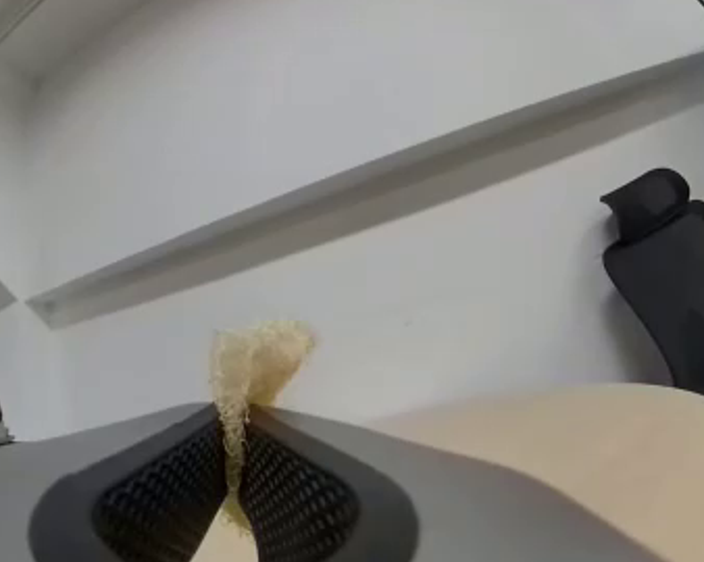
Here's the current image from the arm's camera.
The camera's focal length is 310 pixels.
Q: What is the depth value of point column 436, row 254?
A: Close to 96 cm.
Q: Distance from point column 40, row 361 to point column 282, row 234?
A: They're about 118 cm apart.
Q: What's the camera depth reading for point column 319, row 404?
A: Depth: 91 cm.
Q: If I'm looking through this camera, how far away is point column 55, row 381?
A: I'd estimate 93 cm.
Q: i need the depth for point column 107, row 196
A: About 91 cm.
